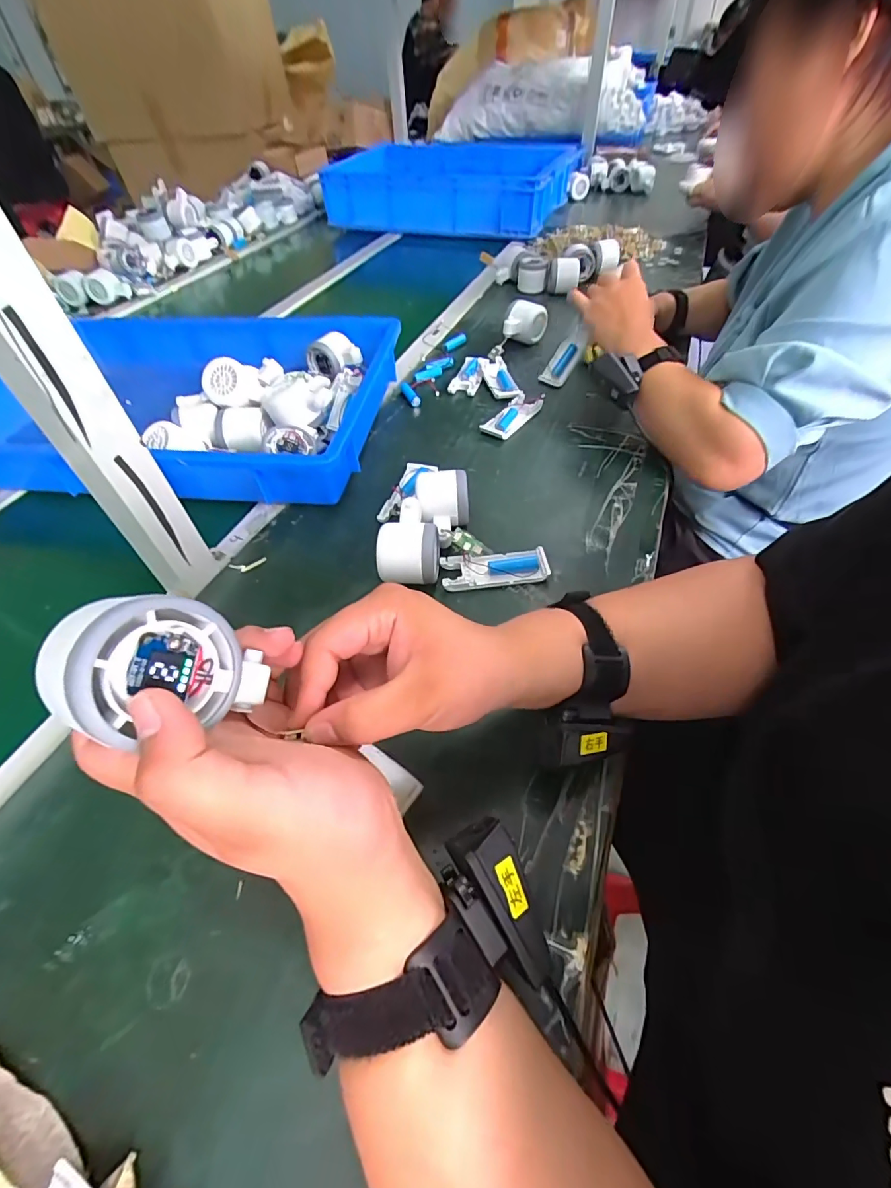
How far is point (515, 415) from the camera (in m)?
0.639
